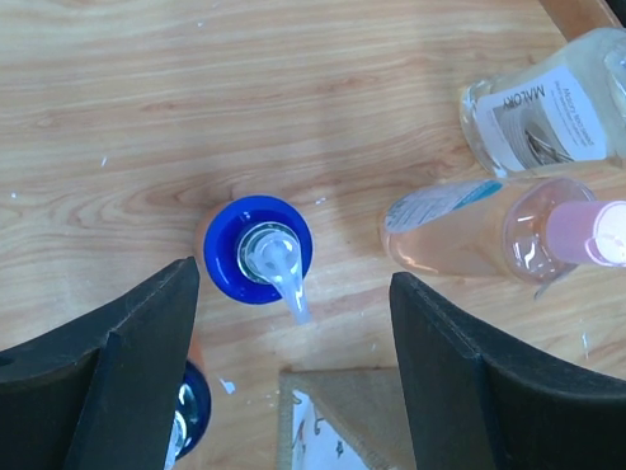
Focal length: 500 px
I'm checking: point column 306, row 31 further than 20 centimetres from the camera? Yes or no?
Yes.

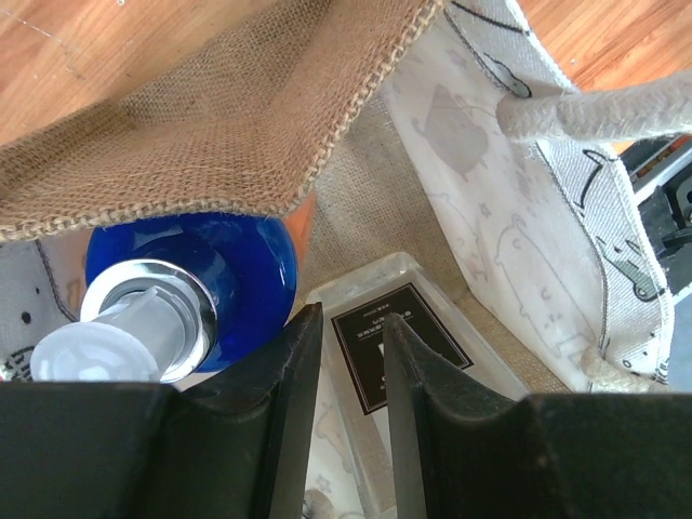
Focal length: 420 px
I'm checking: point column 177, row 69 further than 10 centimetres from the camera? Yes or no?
Yes.

